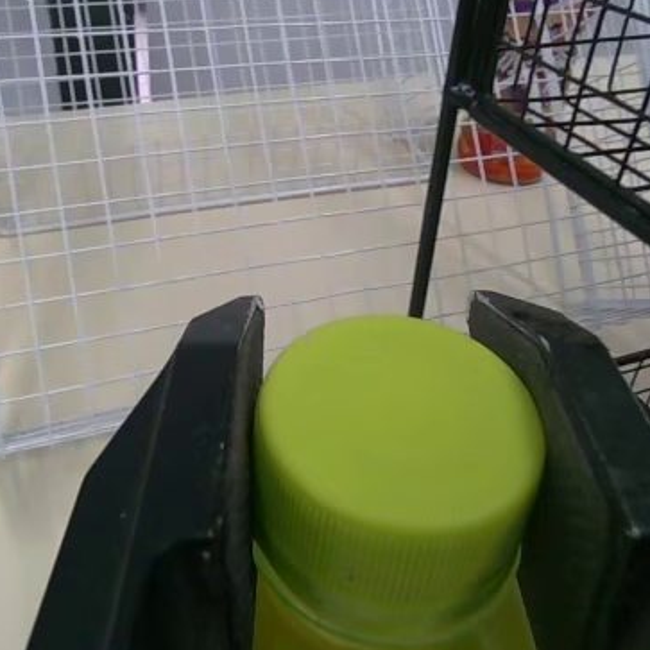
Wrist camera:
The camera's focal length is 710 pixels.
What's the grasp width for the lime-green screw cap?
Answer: 28 mm.
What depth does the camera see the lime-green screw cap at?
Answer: 67 mm.
